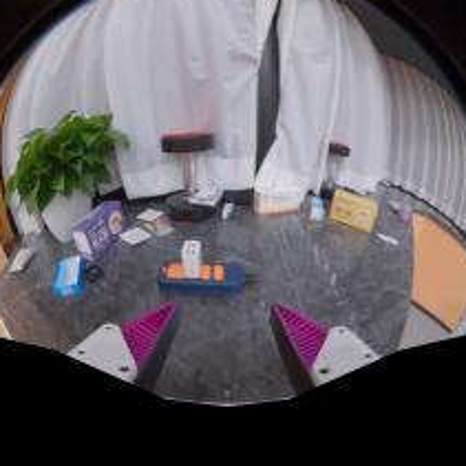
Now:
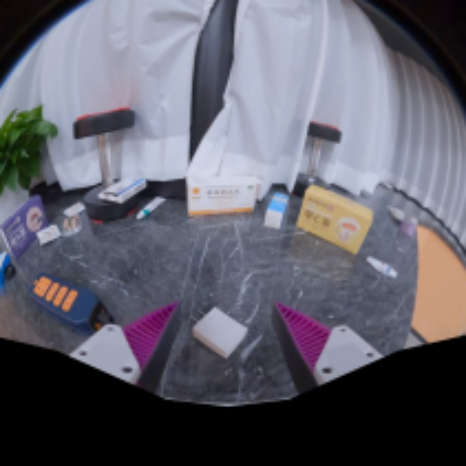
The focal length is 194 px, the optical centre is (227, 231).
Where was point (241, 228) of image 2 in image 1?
[298, 221]
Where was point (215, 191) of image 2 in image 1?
[277, 196]
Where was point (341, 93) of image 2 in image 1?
[348, 116]
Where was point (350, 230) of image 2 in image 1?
[364, 217]
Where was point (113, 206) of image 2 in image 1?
[201, 210]
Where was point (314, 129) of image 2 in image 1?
[333, 148]
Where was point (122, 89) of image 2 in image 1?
[200, 114]
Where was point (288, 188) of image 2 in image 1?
[315, 193]
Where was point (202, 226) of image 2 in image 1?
[272, 221]
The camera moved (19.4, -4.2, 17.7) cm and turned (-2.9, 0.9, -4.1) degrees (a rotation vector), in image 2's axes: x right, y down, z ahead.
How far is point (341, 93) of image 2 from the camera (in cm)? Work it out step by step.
Same point in image 1: (348, 116)
Lens distortion: too large to triangulate
Estimated depth ≈ 46.8 cm
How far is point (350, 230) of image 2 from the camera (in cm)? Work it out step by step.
Same point in image 1: (364, 217)
Lens distortion: too large to triangulate
Estimated depth ≈ 37.6 cm
